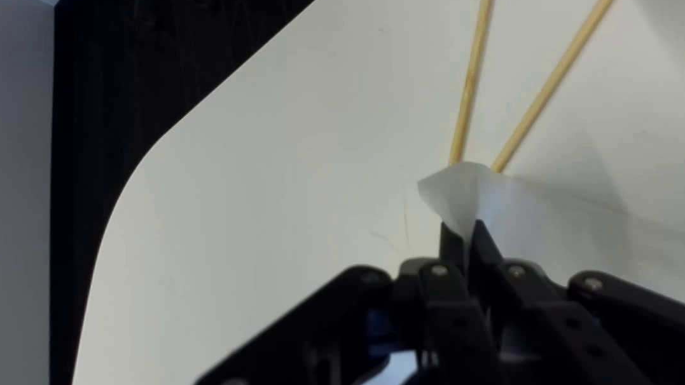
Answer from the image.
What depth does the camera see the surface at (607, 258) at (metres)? It's roughly 0.192 metres from the lens.
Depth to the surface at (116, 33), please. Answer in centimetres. Maybe 246.6 centimetres.
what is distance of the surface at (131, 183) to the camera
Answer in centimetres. 43.9 centimetres, roughly.
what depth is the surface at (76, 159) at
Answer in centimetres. That's 250.3 centimetres.
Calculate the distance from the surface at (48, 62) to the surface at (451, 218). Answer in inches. Roughly 128.4 inches in a straight line.
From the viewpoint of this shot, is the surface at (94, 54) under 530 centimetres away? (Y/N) Y
